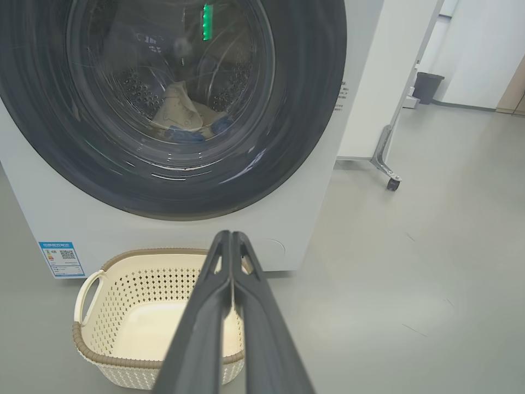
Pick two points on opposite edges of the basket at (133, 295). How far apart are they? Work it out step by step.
Physical size ≈ 21.5 cm
Endpoints: (102, 372), (152, 249)
Size in the image = √((152 − 102)² + (372 − 249)²) = 133 px
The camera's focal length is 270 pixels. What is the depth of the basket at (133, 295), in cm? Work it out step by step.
Distance = focal length × physical size / size in the image = 270 × 21.5 / 133 = 43.6 cm
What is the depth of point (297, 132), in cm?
40.3
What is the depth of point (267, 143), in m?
0.423
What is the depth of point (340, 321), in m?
0.659
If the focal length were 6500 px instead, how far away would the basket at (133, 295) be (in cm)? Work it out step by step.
Distance = focal length × physical size / size in the image = 6500 × 21.5 / 133 = 1050.8 cm
